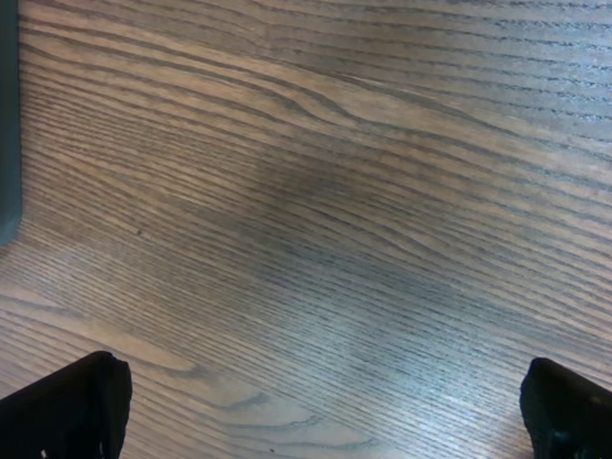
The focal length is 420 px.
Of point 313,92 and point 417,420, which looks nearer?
point 313,92

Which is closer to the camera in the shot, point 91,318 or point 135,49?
point 135,49

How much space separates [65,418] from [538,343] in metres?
0.169

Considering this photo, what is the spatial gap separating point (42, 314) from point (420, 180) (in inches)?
9.49

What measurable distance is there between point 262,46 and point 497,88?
0.095m

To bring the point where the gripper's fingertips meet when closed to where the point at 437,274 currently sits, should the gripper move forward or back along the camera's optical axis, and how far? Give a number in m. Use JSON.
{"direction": "forward", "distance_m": 0.079}

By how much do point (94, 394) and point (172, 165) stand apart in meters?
0.133

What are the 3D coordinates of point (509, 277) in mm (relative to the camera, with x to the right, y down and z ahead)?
(83, 19, 165)

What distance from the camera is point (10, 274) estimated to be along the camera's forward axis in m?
0.260

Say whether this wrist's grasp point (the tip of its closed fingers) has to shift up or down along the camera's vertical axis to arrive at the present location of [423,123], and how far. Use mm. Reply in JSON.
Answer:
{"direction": "up", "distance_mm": 76}

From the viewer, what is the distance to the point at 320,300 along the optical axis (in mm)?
196

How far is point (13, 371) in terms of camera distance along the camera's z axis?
287 millimetres

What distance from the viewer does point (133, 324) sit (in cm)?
23.9

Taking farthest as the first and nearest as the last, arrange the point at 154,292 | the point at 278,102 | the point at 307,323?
the point at 154,292 > the point at 307,323 > the point at 278,102

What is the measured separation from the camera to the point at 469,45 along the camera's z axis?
0.148 meters

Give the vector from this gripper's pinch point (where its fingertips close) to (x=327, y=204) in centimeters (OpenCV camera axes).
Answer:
(0.7, -4.5, 8.7)

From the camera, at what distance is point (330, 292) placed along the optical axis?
19.3 centimetres

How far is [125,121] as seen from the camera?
8.00 inches

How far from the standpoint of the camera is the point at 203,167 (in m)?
0.196

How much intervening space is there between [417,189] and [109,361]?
125 millimetres

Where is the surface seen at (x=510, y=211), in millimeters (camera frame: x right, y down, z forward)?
(80, -7, 158)

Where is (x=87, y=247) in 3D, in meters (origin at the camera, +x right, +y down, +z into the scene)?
(-0.121, 0.010, 0.233)

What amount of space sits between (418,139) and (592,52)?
0.210ft

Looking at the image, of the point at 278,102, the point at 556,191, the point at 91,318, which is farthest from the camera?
the point at 91,318

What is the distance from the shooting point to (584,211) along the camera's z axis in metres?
0.150

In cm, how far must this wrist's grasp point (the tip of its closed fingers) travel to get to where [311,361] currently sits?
11.6

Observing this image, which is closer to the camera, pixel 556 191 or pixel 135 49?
pixel 556 191
